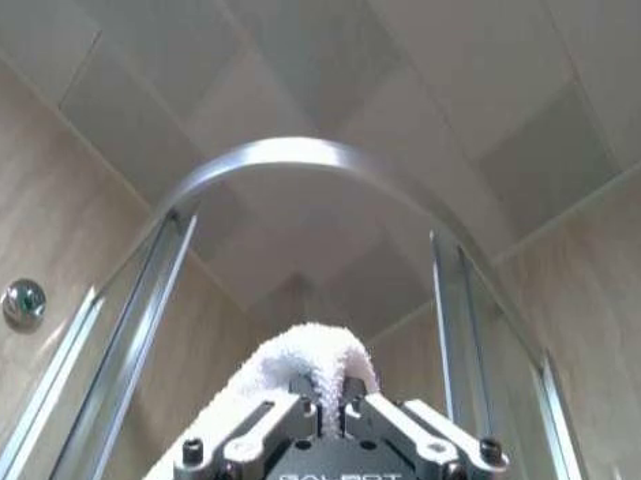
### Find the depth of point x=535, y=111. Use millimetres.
1211 mm

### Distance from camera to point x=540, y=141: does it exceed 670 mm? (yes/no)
yes

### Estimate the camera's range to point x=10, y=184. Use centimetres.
117 cm

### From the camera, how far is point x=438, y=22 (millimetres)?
1123 mm

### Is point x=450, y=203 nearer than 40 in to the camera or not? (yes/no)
no

